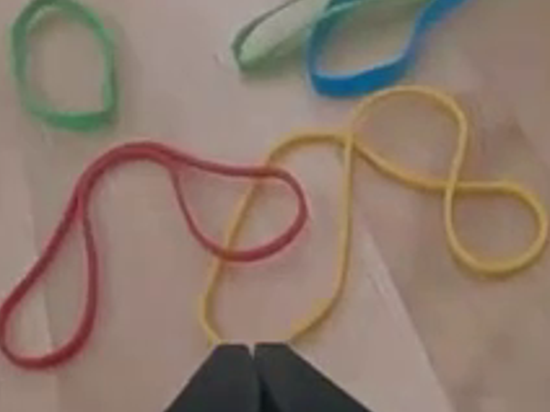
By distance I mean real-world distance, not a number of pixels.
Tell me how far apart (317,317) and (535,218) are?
0.06m

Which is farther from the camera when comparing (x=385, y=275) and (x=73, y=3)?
(x=73, y=3)

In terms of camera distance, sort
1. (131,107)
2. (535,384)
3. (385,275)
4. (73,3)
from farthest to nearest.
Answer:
1. (73,3)
2. (131,107)
3. (385,275)
4. (535,384)

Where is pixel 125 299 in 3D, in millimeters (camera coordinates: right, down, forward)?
(-42, 26, 234)

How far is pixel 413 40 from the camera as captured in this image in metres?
0.27

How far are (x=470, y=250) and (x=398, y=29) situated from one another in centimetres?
8.5

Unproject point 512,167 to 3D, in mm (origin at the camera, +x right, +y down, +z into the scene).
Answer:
(61, -10, 233)

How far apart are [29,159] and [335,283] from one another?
11.8 cm

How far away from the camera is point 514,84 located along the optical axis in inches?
9.82

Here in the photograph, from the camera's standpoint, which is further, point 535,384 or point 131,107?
point 131,107

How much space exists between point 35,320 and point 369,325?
0.10m

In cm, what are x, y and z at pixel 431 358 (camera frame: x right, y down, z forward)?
(3.6, 3.6, 20.4)

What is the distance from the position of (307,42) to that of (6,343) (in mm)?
133

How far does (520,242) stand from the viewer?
218mm

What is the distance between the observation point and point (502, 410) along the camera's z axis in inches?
7.60

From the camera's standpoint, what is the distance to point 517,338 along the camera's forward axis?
20.3 centimetres

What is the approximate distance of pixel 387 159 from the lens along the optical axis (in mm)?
244

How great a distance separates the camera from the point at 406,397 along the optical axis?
199 mm

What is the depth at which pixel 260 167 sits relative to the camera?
9.87 inches

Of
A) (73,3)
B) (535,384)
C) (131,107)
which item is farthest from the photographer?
(73,3)

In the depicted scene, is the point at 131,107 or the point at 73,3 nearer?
the point at 131,107

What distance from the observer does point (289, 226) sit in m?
0.24

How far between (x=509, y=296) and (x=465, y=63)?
8.0 centimetres
